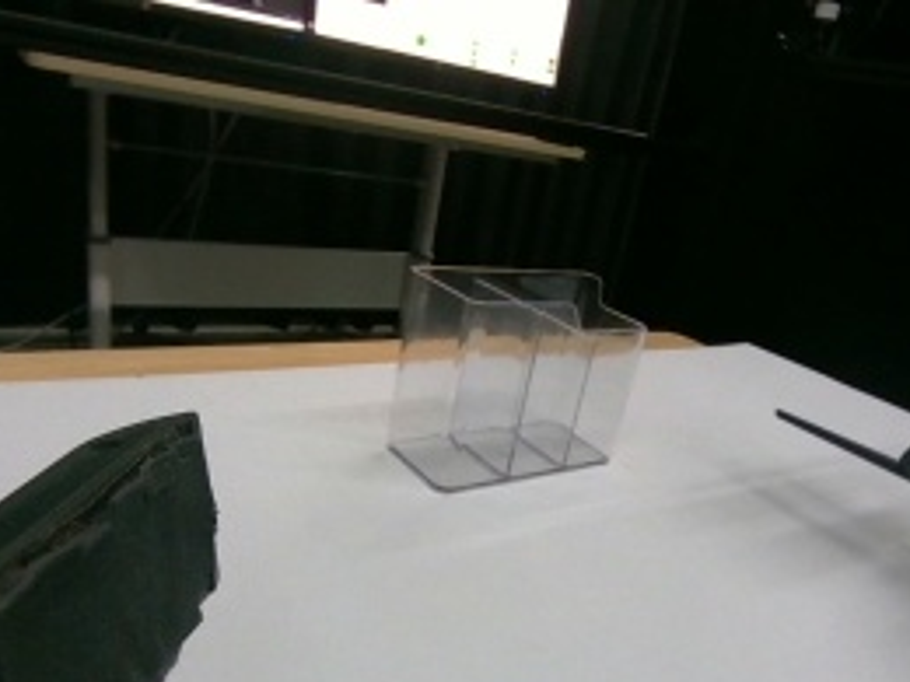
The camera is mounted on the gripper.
The true width of the organizer at pixel column 519, row 354 is 135mm.
